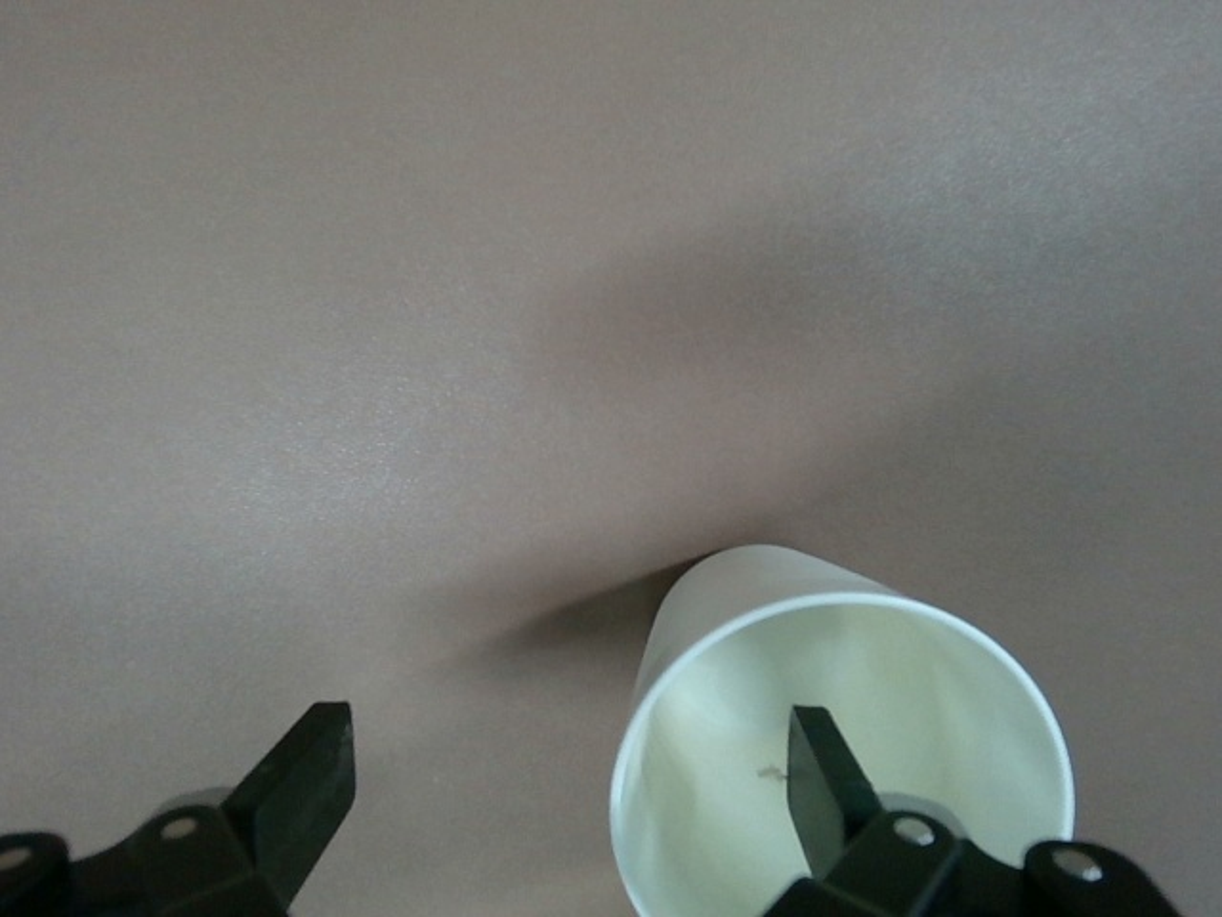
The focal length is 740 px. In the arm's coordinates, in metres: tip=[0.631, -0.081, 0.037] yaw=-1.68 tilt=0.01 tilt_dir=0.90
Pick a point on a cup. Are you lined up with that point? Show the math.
Cup: pixel (697, 768)
Where the gripper would land: (582, 677)
Offset right in the image ≈ 0.030 m
Offset up in the image ≈ -0.018 m
Image right, in the arm's axes = (cos(yaw), sin(yaw)) = (cos(-1.68), sin(-1.68)) = (-0.109, -0.994)
Image up, in the arm's axes = (-sin(yaw), cos(yaw)) = (0.994, -0.109)
Move = offset right * image right + offset up * image up = 0.030 * (-0.109, -0.994) + (-0.018) * (0.994, -0.109) = (-0.021, -0.028) m
Goal = tip + move = (0.631, -0.081) + (-0.021, -0.028) = (0.610, -0.109) m
Distance to move = sqrt((-0.021)^2 + (-0.028)^2) = 0.035 m
Lined up (within 0.02 m)? 0.035 >= 0.02, so no
